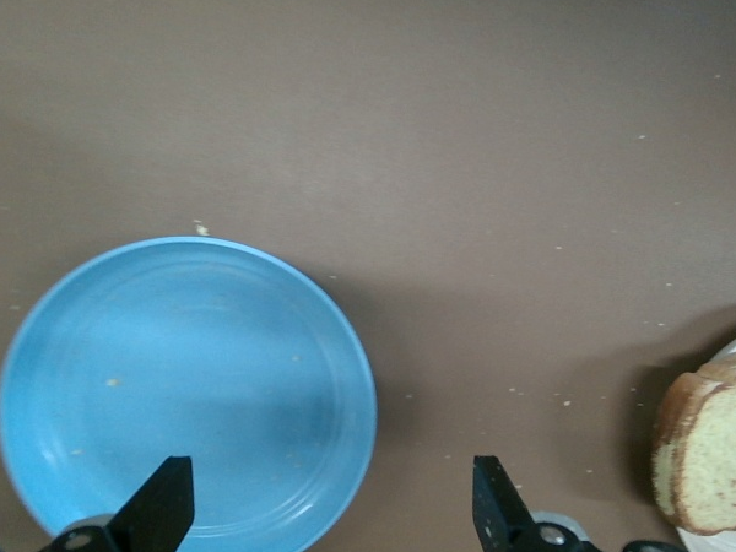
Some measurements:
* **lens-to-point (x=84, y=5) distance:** 0.253 m
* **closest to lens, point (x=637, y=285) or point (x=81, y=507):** point (x=81, y=507)
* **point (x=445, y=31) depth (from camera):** 0.277 m
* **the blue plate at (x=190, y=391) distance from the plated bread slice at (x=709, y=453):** 0.302 m
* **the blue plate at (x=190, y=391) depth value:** 0.273 m
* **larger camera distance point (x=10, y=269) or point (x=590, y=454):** point (x=590, y=454)
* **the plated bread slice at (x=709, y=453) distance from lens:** 0.270 m
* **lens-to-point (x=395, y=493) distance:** 0.300 m
